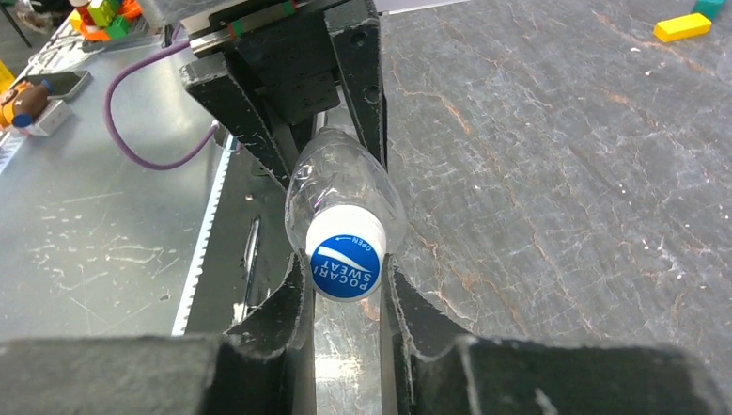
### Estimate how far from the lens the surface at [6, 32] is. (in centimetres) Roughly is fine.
287

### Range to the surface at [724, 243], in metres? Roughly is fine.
0.34

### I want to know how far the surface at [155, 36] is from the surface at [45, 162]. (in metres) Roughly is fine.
0.30

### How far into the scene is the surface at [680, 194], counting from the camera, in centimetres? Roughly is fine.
37

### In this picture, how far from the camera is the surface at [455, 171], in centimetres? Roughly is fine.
43

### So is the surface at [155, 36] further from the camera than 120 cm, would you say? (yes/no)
no

